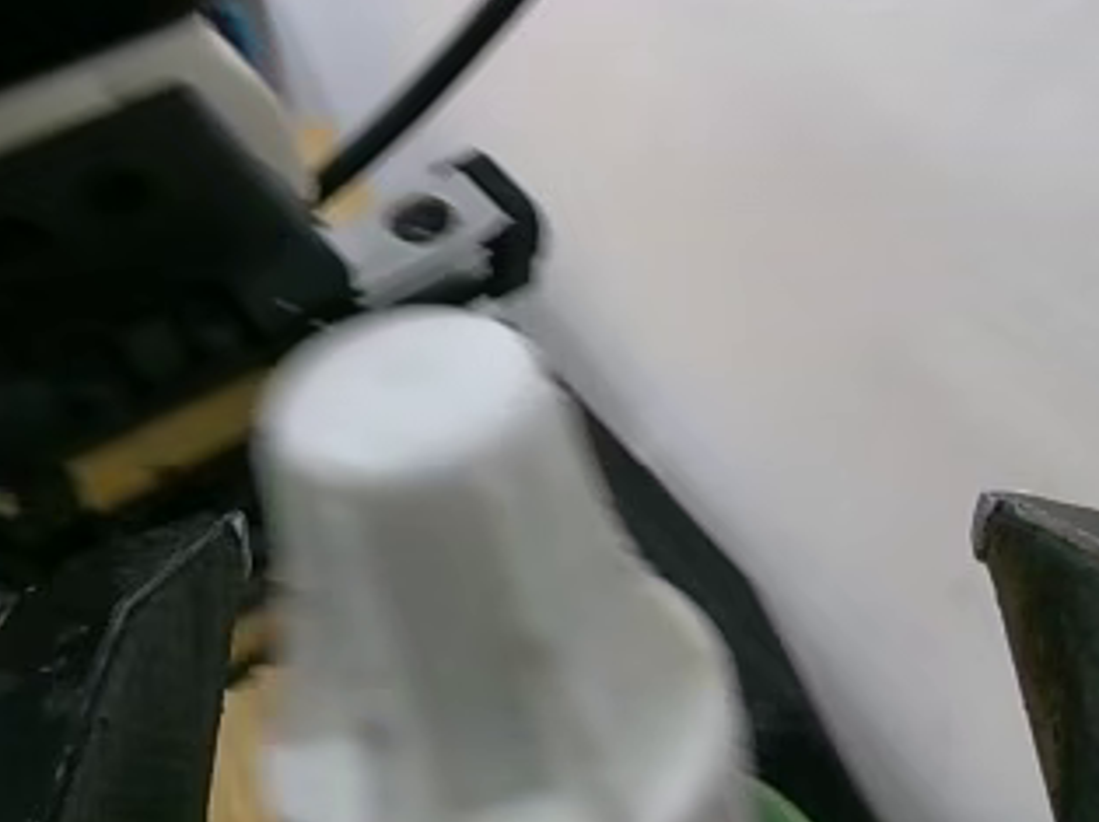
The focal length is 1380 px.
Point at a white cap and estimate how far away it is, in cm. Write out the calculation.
Pixel: (505, 767)
Opposite edges: (269, 746), (728, 670)
Size in pixels = √((728 − 269)² + (746 − 670)²) = 465 px
Actual size ≈ 2.6 cm
Distance = focal length × actual size / size in pixels = 1380 × 2.6 / 465 = 7.7 cm
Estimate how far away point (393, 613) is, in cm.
7.0
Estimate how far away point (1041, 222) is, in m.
0.245
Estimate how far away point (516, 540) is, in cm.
6.9
